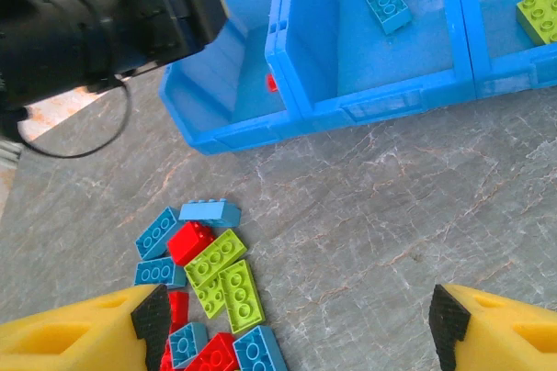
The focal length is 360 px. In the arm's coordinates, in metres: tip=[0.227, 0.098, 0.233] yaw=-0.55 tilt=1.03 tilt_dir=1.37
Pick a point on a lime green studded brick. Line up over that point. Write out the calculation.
Lime green studded brick: at (551, 12)
Where the gripper would land: (448, 334)
Offset right in the picture ≈ 0.135 m
Offset up in the picture ≈ 0.246 m
Picture right, in the arm's axes = (cos(yaw), sin(yaw)) = (cos(-0.55), sin(-0.55)) = (0.853, -0.523)
Picture up, in the arm's axes = (-sin(yaw), cos(yaw)) = (0.523, 0.853)
Move = offset right * picture right + offset up * picture up = 0.135 * (0.853, -0.523) + 0.246 * (0.523, 0.853) = (0.244, 0.139) m
New position = tip + move = (0.227, 0.098) + (0.244, 0.139) = (0.471, 0.237) m
Distance to move = sqrt(0.244^2 + 0.139^2) = 0.281 m
Lined up before the move (within 0.02 m)? 0.281 >= 0.02, so no
